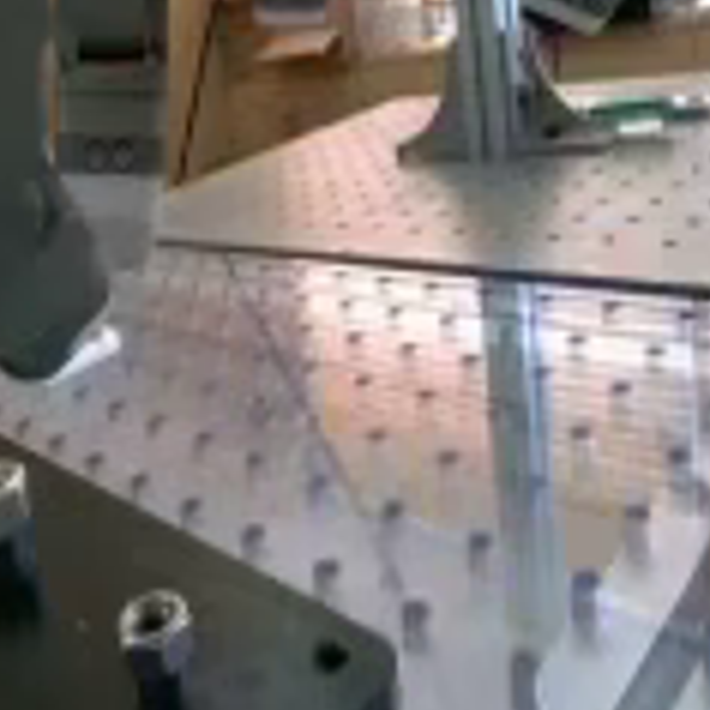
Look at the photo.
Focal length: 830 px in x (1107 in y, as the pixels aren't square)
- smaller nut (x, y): (153,628)
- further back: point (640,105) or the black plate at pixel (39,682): point (640,105)
